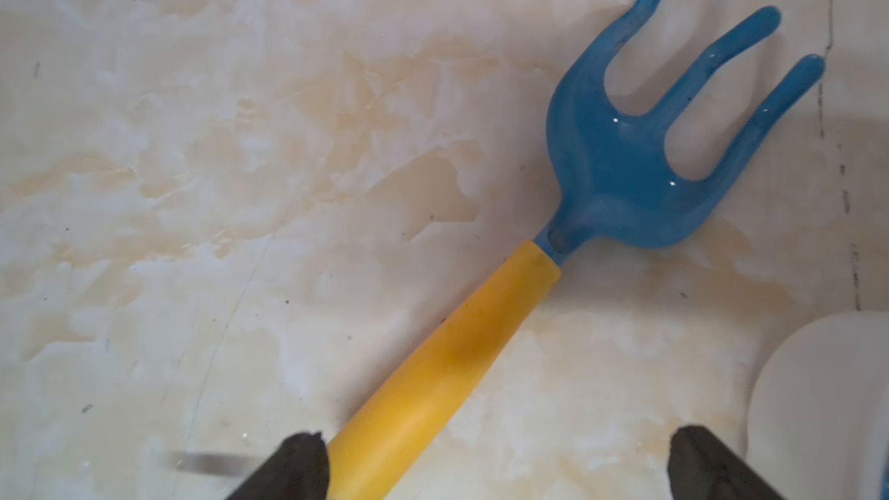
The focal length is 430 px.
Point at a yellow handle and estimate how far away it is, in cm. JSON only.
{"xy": [378, 445], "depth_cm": 13.7}
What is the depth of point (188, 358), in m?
0.161
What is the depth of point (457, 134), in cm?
17.0
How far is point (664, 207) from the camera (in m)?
0.157
